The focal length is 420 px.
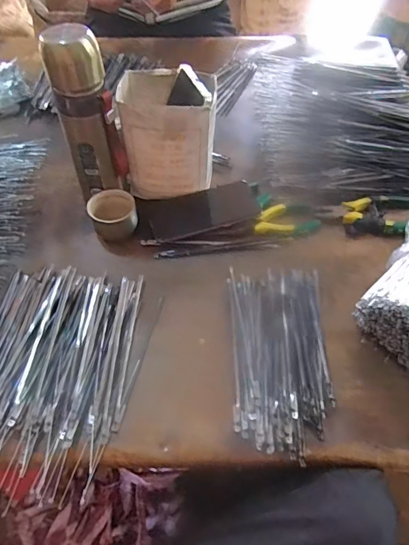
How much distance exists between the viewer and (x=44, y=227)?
597 mm

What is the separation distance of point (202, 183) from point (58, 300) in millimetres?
257

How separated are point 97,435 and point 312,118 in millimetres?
522

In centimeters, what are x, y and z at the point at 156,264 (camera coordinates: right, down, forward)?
(-6.5, -1.1, 56.2)

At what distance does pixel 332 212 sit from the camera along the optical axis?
604 mm

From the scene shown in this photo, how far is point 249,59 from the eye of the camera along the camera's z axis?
33.78 inches

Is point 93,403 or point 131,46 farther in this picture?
point 131,46

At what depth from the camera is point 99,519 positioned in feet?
2.692

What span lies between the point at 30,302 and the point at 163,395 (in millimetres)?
204

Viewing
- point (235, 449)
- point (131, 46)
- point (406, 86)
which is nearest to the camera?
point (235, 449)

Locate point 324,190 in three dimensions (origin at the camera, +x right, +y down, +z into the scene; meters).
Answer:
(0.174, -0.118, 0.606)

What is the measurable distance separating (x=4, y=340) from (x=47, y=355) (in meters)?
0.059

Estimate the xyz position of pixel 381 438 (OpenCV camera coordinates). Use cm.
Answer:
(18.2, 17.1, 43.1)

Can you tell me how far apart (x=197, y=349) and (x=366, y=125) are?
1.362ft

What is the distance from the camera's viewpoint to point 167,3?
2.691 ft

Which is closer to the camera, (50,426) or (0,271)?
(50,426)

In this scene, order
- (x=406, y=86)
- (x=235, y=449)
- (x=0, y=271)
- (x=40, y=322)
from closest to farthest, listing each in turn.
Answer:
1. (x=235, y=449)
2. (x=40, y=322)
3. (x=0, y=271)
4. (x=406, y=86)

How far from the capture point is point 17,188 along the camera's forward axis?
61.3cm

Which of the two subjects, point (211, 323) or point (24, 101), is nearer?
point (211, 323)

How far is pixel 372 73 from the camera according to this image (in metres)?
0.722

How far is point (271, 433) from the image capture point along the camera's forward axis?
41.8 cm

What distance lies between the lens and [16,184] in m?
0.614

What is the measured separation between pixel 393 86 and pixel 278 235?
14.23 inches
